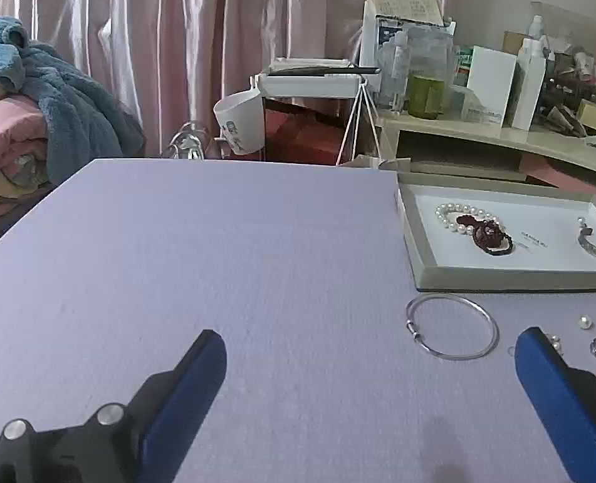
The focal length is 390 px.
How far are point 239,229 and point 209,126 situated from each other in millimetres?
821

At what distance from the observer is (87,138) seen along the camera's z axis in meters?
0.846

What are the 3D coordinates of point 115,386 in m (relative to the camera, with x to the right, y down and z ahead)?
(-0.129, 0.097, 0.229)

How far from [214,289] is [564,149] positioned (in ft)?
2.807

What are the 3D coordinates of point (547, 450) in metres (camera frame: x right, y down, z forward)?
(0.144, 0.131, 0.173)

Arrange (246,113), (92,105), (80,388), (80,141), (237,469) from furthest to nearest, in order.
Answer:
(92,105)
(80,141)
(246,113)
(80,388)
(237,469)

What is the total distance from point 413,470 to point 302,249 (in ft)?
0.736

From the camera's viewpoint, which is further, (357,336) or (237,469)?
(357,336)

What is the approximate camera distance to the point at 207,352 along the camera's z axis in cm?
10.4

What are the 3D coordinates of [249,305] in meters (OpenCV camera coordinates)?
(-0.039, 0.050, 0.298)

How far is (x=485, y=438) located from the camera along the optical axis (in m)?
0.189

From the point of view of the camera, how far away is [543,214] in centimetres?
41.7

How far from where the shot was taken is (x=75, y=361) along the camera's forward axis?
0.797 feet

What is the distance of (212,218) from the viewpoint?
0.409 m

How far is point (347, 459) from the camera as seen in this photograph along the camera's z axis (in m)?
0.189

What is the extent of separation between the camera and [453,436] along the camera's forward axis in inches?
7.65

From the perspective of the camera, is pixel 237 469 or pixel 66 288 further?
pixel 66 288

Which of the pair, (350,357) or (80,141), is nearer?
(350,357)

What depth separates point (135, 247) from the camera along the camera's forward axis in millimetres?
363

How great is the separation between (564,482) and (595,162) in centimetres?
81.4

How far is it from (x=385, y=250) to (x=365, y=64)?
669 millimetres

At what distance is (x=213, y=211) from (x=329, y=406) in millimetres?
264

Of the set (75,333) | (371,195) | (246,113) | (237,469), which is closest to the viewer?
(237,469)
